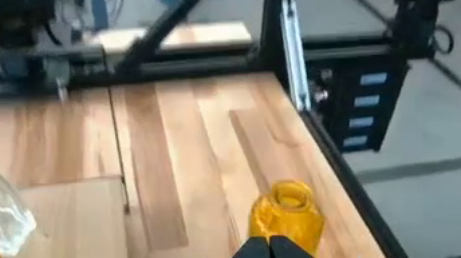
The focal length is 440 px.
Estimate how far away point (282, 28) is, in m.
0.60
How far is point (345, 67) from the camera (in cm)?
69.3
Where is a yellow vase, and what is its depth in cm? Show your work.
Location: (284, 213)
Endpoints: (255, 202), (324, 223)
Span in pixels = sqrt((324 - 255)**2 + (223 - 202)**2) = 72 px
Actual span ~ 5.8 cm
Distance = focal length * actual span / span in pixels = 440 * 5.8 / 72 = 35.4 cm
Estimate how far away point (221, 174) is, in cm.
49.8
